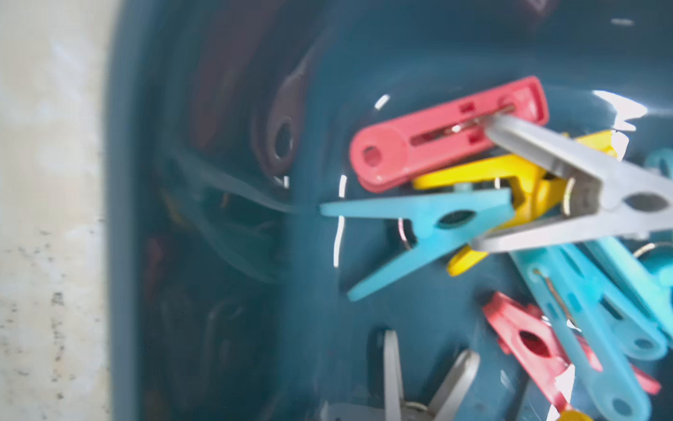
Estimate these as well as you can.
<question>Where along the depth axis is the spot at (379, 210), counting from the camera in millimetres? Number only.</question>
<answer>94</answer>
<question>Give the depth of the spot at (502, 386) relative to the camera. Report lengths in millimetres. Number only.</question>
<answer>95</answer>
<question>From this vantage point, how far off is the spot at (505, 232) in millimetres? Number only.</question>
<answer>79</answer>
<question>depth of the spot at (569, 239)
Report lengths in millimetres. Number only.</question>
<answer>72</answer>
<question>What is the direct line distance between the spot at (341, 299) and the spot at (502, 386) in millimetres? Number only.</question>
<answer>61</answer>
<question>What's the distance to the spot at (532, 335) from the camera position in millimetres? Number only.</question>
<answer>87</answer>
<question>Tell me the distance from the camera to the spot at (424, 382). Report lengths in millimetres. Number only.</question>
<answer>101</answer>
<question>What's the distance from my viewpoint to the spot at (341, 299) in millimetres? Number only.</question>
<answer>107</answer>
